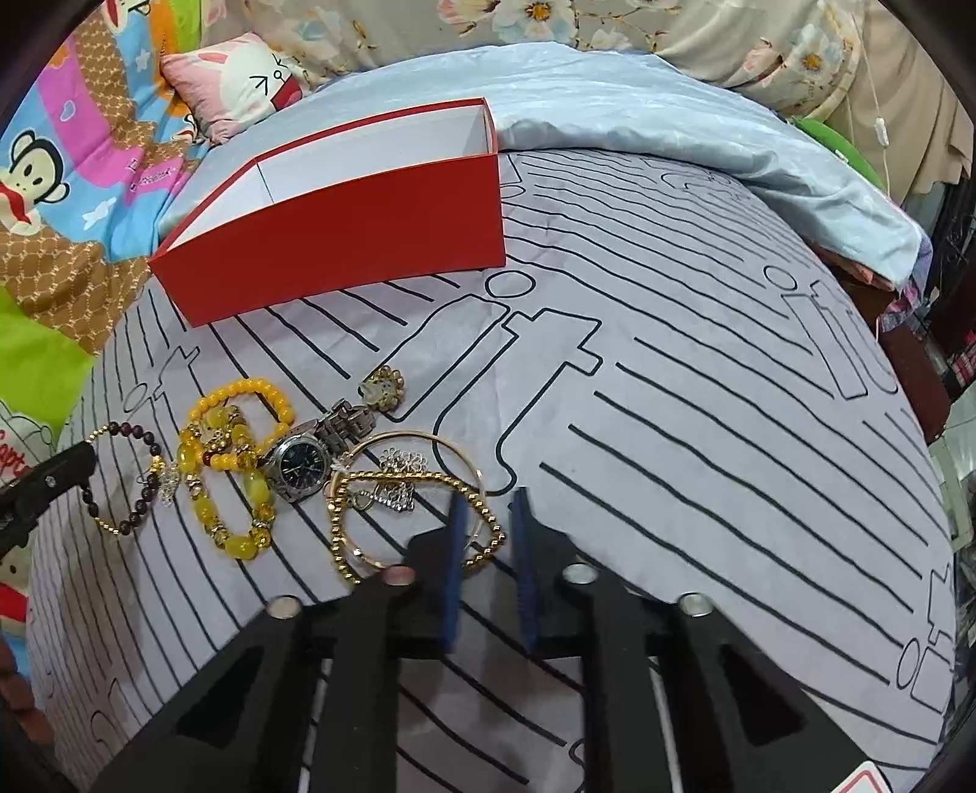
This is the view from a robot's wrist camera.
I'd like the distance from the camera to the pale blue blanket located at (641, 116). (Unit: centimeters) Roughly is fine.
30 cm, roughly.
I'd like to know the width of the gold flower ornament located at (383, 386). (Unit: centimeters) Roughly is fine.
Somewhere near 2 cm.
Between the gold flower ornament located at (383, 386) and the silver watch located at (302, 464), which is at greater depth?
It would be the gold flower ornament.
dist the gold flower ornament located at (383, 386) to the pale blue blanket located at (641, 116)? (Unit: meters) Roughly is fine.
Around 0.41 m.
